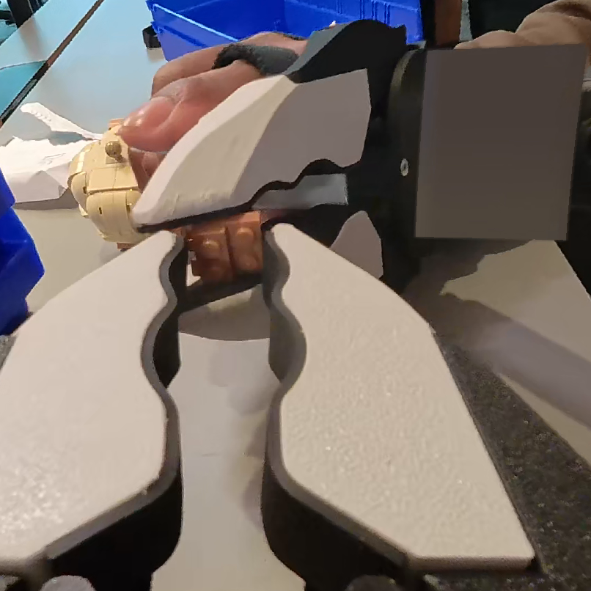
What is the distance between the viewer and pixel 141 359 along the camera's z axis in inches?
3.47

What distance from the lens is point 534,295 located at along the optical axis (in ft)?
1.069

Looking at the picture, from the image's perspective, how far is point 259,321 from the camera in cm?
15.1

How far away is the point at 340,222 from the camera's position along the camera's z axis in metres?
0.179

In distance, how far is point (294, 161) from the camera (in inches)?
6.02
